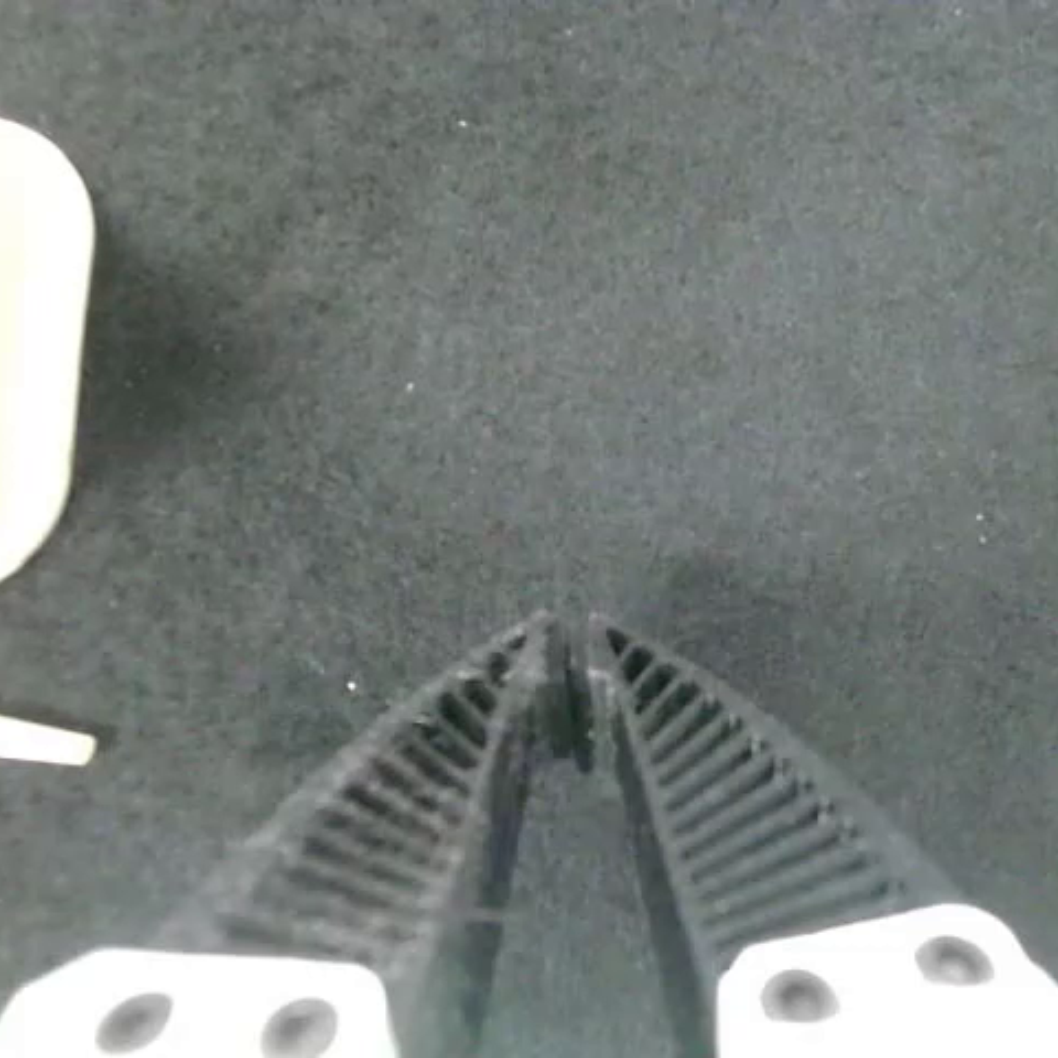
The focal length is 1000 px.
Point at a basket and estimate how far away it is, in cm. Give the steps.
Pixel: (3, 351)
Edges: (25, 126), (25, 563)
Span in the image = 563 - 126 = 437 px
Actual span ~ 6.5 cm
Distance = focal length * actual span / span in the image = 1000 * 6.5 / 437 = 14.9 cm
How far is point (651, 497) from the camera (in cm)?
14.6
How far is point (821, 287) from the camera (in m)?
0.15
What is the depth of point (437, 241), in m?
0.15
